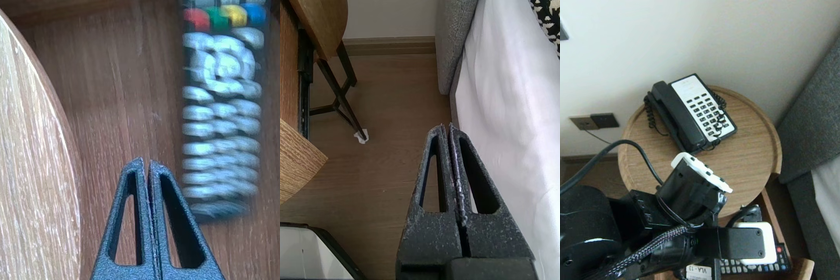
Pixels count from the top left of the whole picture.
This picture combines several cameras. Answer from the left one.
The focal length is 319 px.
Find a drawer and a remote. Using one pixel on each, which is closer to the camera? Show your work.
Drawer: at (119, 88), depth ≈ 25.6 cm
Remote: at (222, 112), depth ≈ 22.8 cm
Depths: 22.8 < 25.6
Answer: remote
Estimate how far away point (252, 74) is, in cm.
22.5
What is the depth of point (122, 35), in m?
0.25
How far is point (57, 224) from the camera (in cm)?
16.2
